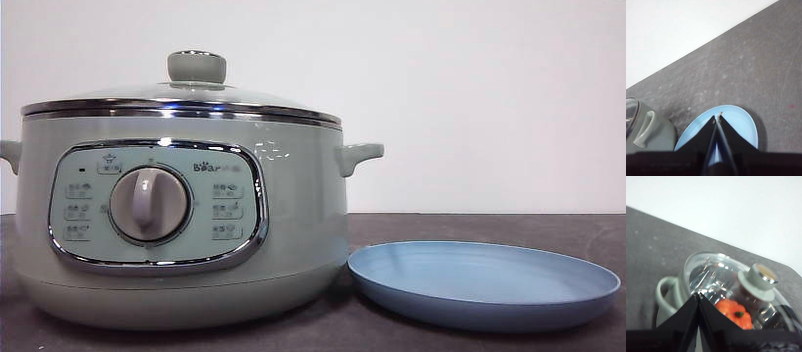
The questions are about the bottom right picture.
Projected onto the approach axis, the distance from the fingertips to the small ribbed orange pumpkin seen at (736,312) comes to 0.133 meters.
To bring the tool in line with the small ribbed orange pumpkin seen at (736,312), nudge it right.
